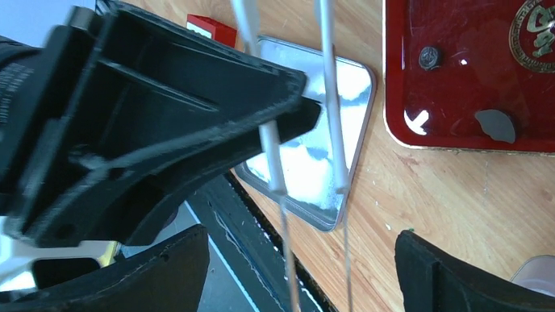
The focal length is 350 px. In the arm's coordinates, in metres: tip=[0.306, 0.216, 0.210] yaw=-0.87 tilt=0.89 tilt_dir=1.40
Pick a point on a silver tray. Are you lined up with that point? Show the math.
Silver tray: at (315, 203)
Where the gripper would land if lowered vertically: (452, 169)
Error right in the picture ≈ -0.155 m
Error up in the picture ≈ -0.056 m
Picture right, in the arm's axes = (cos(yaw), sin(yaw)) = (cos(-0.87), sin(-0.87)) = (0.645, -0.764)
Picture up, in the arm's axes = (-sin(yaw), cos(yaw)) = (0.764, 0.645)
Move = error right · picture right + error up · picture up = -0.155 · (0.645, -0.764) + (-0.056) · (0.764, 0.645) = (-0.143, 0.082) m
Goal = tip + move = (0.306, 0.216) + (-0.143, 0.082) = (0.163, 0.298) m
Distance to move = √((-0.143)² + 0.082²) = 0.165 m
Lined up (within 0.02 m)? 0.165 ≥ 0.02, so no
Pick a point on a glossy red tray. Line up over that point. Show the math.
Glossy red tray: at (550, 60)
Where the gripper would land if lowered vertically: (452, 169)
Error right in the picture ≈ 0.063 m
Error up in the picture ≈ 0.082 m
Picture right, in the arm's axes = (cos(yaw), sin(yaw)) = (cos(-0.87), sin(-0.87)) = (0.645, -0.764)
Picture up, in the arm's axes = (-sin(yaw), cos(yaw)) = (0.764, 0.645)
Move = error right · picture right + error up · picture up = 0.063 · (0.645, -0.764) + 0.082 · (0.764, 0.645) = (0.103, 0.005) m
Goal = tip + move = (0.306, 0.216) + (0.103, 0.005) = (0.409, 0.221) m
Distance to move = √(0.103² + 0.005²) = 0.103 m
Lined up before the move (within 0.02 m)? 0.103 ≥ 0.02, so no
